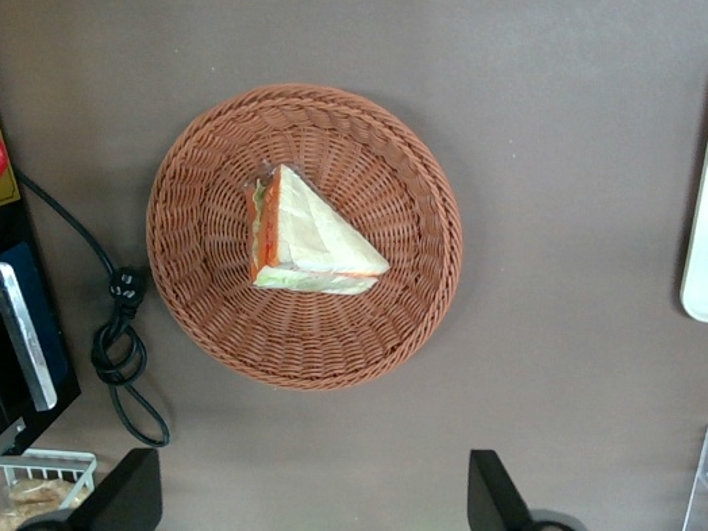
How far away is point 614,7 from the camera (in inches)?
17.98

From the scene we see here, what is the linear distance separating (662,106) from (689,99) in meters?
0.023

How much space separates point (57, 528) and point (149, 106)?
47.2 centimetres

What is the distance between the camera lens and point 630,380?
571mm

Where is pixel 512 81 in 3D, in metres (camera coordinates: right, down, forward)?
(0.144, -0.166, 0.480)

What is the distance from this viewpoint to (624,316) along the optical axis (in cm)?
54.7

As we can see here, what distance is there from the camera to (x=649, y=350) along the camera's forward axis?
55.8 centimetres

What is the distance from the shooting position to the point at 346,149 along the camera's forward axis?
0.494 meters

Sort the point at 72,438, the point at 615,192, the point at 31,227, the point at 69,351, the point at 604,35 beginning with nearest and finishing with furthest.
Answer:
the point at 604,35 < the point at 615,192 < the point at 31,227 < the point at 69,351 < the point at 72,438

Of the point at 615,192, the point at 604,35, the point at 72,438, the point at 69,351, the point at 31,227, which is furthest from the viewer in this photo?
the point at 72,438

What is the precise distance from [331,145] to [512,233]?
199 millimetres

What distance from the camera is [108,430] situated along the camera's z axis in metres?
0.635

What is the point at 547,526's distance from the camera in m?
0.104

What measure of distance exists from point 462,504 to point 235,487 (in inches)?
11.32

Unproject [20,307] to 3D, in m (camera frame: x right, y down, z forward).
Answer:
(-0.309, 0.039, 0.484)

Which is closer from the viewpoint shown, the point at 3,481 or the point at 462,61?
the point at 462,61

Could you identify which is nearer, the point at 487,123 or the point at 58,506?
the point at 487,123

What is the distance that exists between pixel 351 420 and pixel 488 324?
0.641 ft

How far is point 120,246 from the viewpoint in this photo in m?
0.555

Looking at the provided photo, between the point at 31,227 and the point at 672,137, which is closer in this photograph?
the point at 672,137

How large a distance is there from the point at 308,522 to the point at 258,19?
0.585 meters

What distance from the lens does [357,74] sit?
487mm

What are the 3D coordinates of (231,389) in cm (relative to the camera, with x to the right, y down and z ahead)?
(-14.2, 14.5, 60.6)
